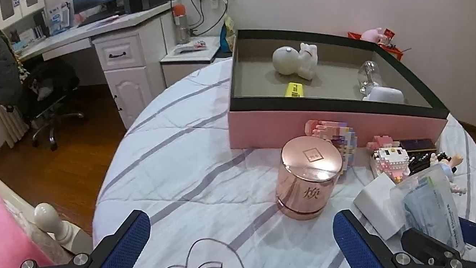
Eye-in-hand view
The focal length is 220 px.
Prompt: To place the white figurine @ [295, 60] at the small white box @ [376, 199], which direction across the image would it travel, left or right?
a. right
b. left
Response: a.

Prompt: Ignoring horizontal offset, is the white figurine @ [295, 60] down or up from the small white box @ [376, 199] in the frame?
a. down
b. up
Response: b.

Prompt: quick depth q: does the white figurine @ [295, 60] need to go farther from the cam or closer to the cam to get to the small white box @ [376, 199]?
a. farther
b. closer
Response: b.

Prompt: With respect to the rose-gold jar @ [308, 177], does the white figurine @ [295, 60] appear down or up in the frame?
a. down
b. up
Response: b.

Prompt: Relative to where the rose-gold jar @ [308, 177] is, is the white figurine @ [295, 60] farther from the lens or closer to it?
a. closer
b. farther
Response: b.

